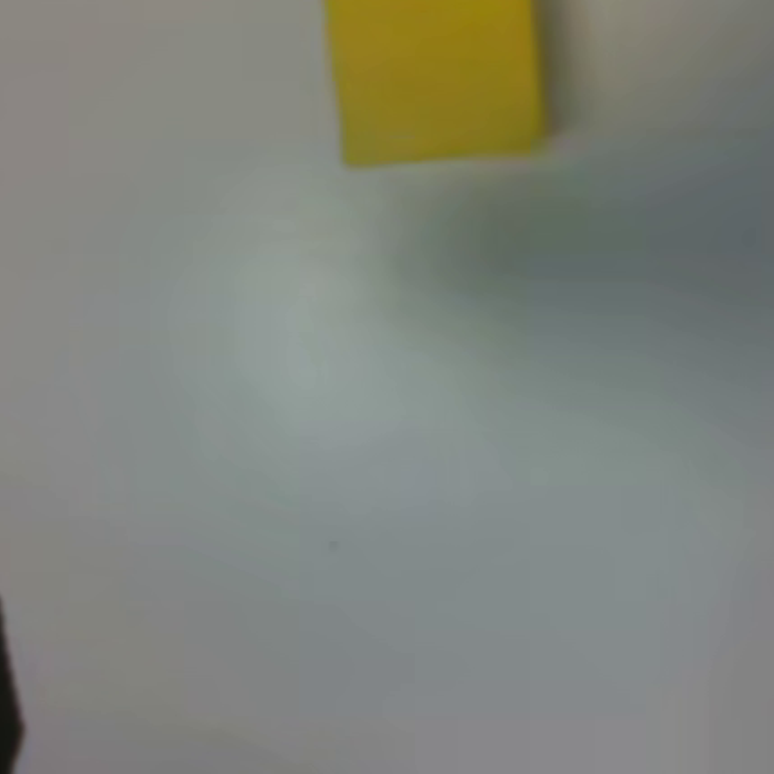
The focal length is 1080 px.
how far should the hand go to the side and up or down to be in front of the cube at 430,44 -> 0.0 centimetres left, 4.7 centimetres up.
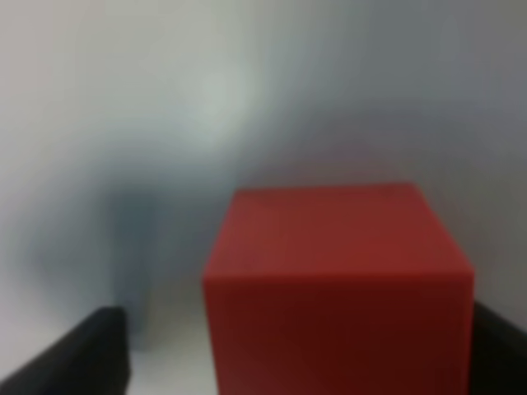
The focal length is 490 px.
how far should the hand go to the side and up or down to be in front of the red cube at 338,288 -> 0.8 centimetres right, 2.8 centimetres up.
